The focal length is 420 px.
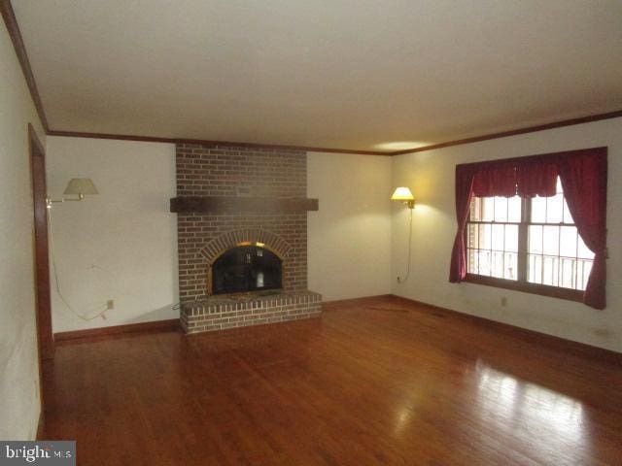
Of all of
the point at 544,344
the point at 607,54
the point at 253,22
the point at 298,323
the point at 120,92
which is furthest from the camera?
the point at 298,323

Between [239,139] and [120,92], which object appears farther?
[239,139]

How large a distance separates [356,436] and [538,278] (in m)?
3.21

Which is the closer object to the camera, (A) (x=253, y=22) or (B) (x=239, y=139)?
(A) (x=253, y=22)

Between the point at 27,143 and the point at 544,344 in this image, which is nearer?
the point at 27,143

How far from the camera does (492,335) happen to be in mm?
4945

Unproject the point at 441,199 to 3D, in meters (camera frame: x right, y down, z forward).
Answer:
(1.84, -0.47, 5.98)

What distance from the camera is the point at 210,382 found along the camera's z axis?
142 inches

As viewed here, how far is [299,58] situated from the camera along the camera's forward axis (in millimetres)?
2551

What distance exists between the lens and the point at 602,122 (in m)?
4.16

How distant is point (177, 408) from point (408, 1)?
9.86 feet

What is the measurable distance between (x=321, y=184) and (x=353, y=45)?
3.97 meters

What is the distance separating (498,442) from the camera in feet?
8.75

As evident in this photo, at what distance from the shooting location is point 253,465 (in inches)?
96.0

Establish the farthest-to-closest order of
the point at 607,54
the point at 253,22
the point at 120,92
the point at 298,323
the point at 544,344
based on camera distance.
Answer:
1. the point at 298,323
2. the point at 544,344
3. the point at 120,92
4. the point at 607,54
5. the point at 253,22

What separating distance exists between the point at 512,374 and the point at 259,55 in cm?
339

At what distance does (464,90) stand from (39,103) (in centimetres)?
341

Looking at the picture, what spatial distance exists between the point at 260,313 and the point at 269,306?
14 cm

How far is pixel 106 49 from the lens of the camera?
2412 mm

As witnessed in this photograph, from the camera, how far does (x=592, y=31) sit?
7.23 ft

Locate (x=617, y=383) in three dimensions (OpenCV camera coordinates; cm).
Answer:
(259, 128, 358)

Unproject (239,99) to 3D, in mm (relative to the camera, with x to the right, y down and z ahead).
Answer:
(-581, -1087, 3451)

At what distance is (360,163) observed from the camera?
6.58 metres
